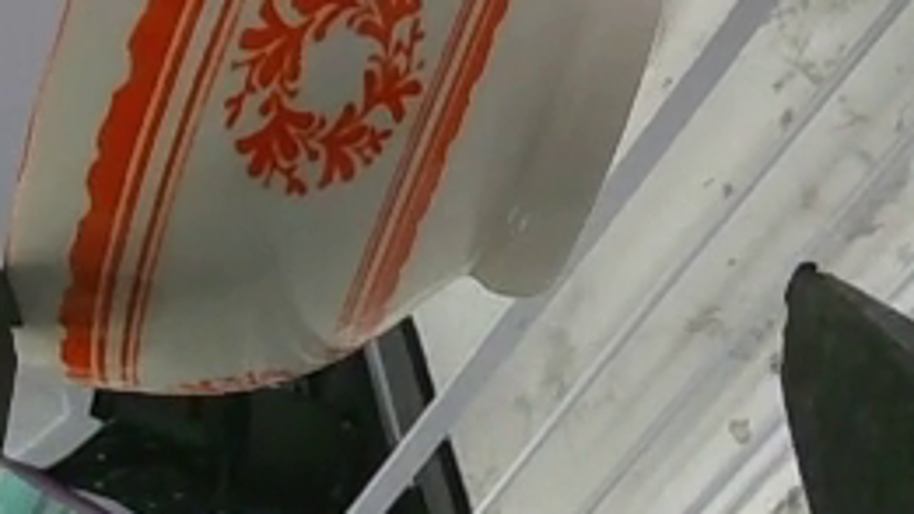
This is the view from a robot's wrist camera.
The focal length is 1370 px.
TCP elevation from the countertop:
241 mm
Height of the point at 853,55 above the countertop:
0 mm
